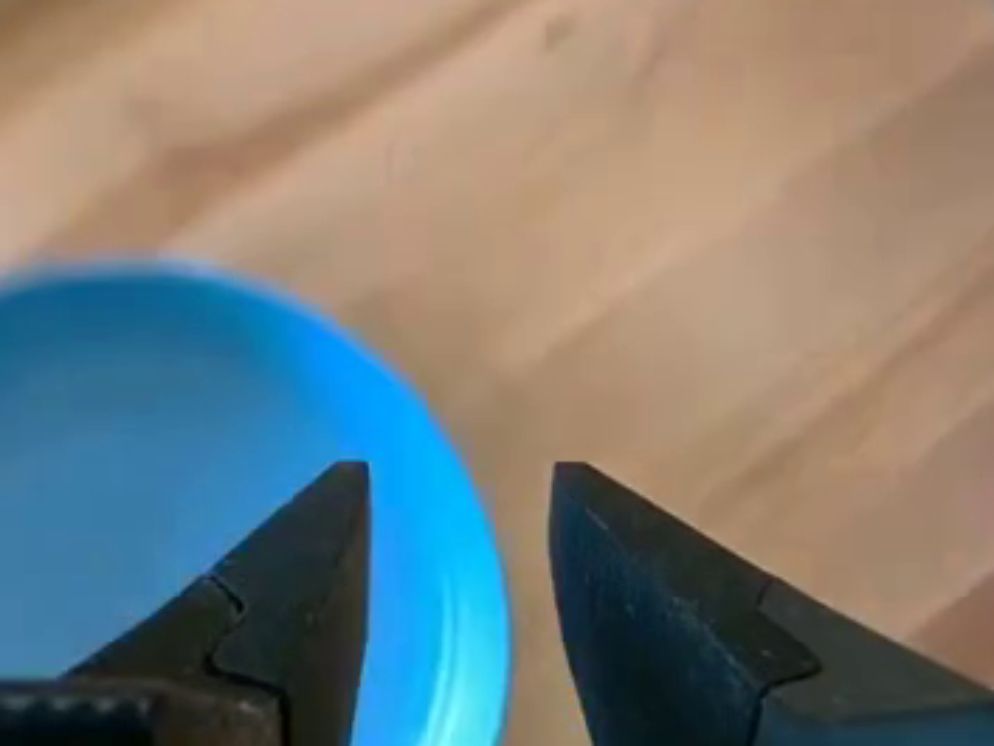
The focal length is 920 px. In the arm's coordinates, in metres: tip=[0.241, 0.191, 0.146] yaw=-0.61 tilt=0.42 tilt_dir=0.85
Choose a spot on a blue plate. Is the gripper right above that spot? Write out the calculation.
Blue plate: at (35, 465)
Spot straight below the gripper: (404, 450)
Gap right in the image ≈ -0.102 m
Gap up in the image ≈ -0.006 m
Image right, in the arm's axes = (cos(yaw), sin(yaw)) = (cos(-0.61), sin(-0.61)) = (0.820, -0.573)
Image up, in the arm's axes = (-sin(yaw), cos(yaw)) = (0.573, 0.820)
Move = gap right * image right + gap up * image up = -0.102 * (0.820, -0.573) + (-0.006) * (0.573, 0.820) = (-0.087, 0.054) m
New position = tip + move = (0.241, 0.191) + (-0.087, 0.054) = (0.154, 0.245) m
Length of the move = sqrt((-0.087)^2 + 0.054^2) = 0.102 m
Lined up (within 0.02 m)? 0.102 >= 0.02, so no
